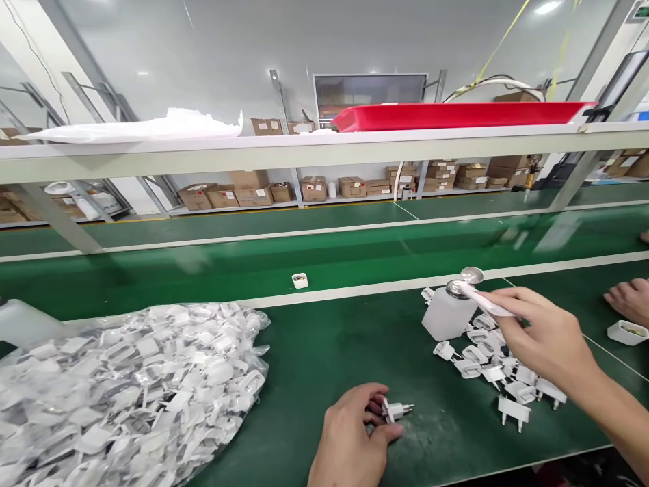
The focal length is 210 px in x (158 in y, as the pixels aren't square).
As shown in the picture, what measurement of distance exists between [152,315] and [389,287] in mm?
480

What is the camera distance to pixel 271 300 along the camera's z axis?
1.615 feet

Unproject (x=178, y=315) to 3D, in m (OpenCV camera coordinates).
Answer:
(-0.273, 0.180, 0.434)

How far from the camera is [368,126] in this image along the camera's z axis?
1.117ft

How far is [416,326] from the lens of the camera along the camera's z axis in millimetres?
429

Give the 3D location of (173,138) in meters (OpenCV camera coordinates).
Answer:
(-0.211, -0.195, 0.318)

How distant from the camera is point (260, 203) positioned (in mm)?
3218

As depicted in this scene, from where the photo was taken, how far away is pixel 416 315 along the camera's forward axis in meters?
0.455

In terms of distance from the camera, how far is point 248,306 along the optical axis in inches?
19.45

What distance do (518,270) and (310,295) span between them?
0.519 metres

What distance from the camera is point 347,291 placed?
491mm

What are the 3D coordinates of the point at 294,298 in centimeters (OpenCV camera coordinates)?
(-6.5, 16.4, 48.9)

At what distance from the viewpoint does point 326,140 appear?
344mm

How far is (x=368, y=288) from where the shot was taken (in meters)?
0.494
